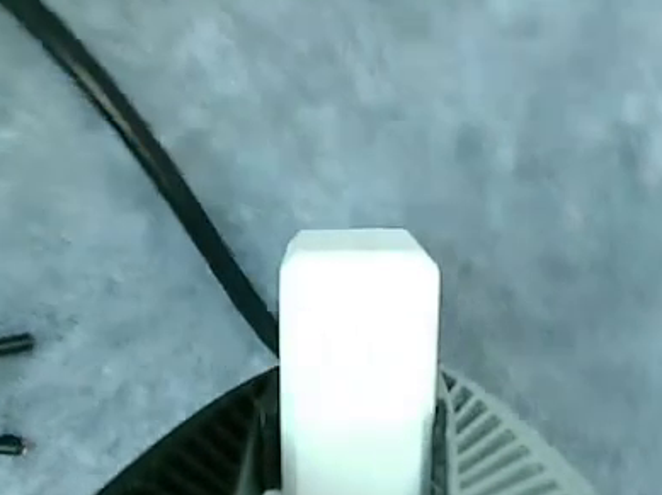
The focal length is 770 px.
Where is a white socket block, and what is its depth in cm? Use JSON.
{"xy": [358, 337], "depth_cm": 10.2}
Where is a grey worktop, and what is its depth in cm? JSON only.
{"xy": [656, 80], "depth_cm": 12.3}
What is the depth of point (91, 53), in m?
0.12
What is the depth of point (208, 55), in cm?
12.3
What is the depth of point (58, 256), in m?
0.14
